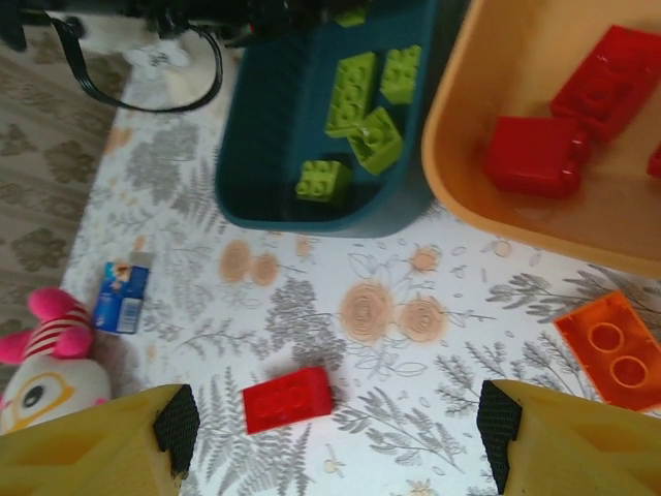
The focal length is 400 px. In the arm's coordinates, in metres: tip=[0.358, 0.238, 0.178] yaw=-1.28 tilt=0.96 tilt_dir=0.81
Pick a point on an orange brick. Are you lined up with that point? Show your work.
Orange brick: pixel (617, 349)
Going straight down, the gripper lands at: (508, 395)
Offset right in the image: about 0.054 m
Offset up in the image: about 0.018 m
Image right, in the arm's axes = (cos(yaw), sin(yaw)) = (cos(-1.28), sin(-1.28)) = (0.287, -0.958)
Image up, in the arm's axes = (-sin(yaw), cos(yaw)) = (0.958, 0.287)
Move = offset right * image right + offset up * image up = 0.054 * (0.287, -0.958) + 0.018 * (0.958, 0.287) = (0.033, -0.047) m
New position = tip + move = (0.358, 0.238) + (0.033, -0.047) = (0.391, 0.191) m
Length of the move = sqrt(0.033^2 + (-0.047)^2) = 0.057 m
Lined up (within 0.02 m)? 0.057 >= 0.02, so no
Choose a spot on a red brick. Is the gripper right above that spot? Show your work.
Red brick: pixel (287, 398)
Going straight down, the gripper lands at: (508, 395)
Offset right in the image: about -0.136 m
Offset up in the image: about 0.001 m
Image right, in the arm's axes = (cos(yaw), sin(yaw)) = (cos(-1.28), sin(-1.28)) = (0.287, -0.958)
Image up, in the arm's axes = (-sin(yaw), cos(yaw)) = (0.958, 0.287)
Move = offset right * image right + offset up * image up = -0.136 * (0.287, -0.958) + 0.001 * (0.958, 0.287) = (-0.038, 0.131) m
New position = tip + move = (0.358, 0.238) + (-0.038, 0.131) = (0.320, 0.369) m
Length of the move = sqrt((-0.038)^2 + 0.131^2) = 0.136 m
Lined up (within 0.02 m)? 0.136 >= 0.02, so no
